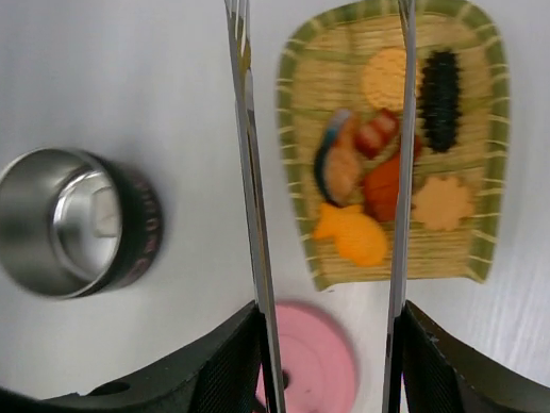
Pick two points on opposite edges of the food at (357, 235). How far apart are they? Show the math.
Real size ≈ 5.9 cm
Opposite edges: (320, 211), (385, 254)
Size in the image = √((385 - 320)² + (254 - 211)²) = 78 px
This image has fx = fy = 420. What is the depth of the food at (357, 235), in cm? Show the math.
Depth = focal length × real size / size in the image = 420 × 5.9 / 78 = 31.8 cm
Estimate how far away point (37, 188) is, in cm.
35.2
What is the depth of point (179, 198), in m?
0.366
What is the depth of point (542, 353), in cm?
32.0
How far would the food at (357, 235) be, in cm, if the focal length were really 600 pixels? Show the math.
Depth = focal length × real size / size in the image = 600 × 5.9 / 78 = 45.4 cm
